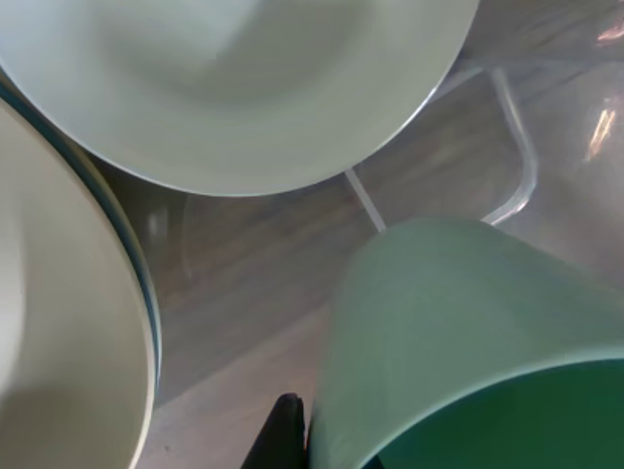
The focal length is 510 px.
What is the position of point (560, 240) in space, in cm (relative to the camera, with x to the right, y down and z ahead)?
(12.2, 0.3, 24.5)

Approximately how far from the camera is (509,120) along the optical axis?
21.6 cm

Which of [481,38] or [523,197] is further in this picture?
[523,197]

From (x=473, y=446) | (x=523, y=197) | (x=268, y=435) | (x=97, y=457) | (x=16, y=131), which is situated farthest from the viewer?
(x=523, y=197)

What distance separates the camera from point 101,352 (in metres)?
0.169

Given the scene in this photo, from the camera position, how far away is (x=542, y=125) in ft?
0.720

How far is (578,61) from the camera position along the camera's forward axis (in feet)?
0.694

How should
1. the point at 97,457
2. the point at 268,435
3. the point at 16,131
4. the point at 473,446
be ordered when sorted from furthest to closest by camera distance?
the point at 97,457
the point at 473,446
the point at 16,131
the point at 268,435

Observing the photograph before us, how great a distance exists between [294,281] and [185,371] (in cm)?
6.6

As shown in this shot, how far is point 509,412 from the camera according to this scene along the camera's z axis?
14.5cm

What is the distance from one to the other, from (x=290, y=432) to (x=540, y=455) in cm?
9.6

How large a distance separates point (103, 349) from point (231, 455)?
0.389 ft

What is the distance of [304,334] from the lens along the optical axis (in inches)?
9.30

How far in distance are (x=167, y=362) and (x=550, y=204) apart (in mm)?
191

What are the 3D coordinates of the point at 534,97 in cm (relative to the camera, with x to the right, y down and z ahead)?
(9.5, -5.8, 21.4)

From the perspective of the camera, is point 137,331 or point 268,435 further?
point 137,331

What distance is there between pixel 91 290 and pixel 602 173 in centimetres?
22.5

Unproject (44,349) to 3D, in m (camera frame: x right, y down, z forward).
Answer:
(-0.097, 0.042, 0.183)

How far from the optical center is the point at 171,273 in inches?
8.31

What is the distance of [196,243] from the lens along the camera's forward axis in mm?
208

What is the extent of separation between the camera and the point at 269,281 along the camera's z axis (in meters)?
0.222
